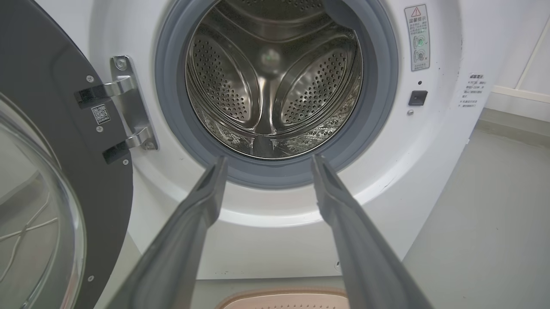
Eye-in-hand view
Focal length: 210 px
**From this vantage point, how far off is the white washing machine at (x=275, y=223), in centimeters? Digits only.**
42.1

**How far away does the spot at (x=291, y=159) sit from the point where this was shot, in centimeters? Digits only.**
43.5

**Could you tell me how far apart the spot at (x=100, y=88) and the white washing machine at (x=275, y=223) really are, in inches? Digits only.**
13.8

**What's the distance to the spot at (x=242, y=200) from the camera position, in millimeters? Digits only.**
409

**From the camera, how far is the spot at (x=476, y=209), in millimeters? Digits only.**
732

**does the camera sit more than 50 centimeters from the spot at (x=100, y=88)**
No

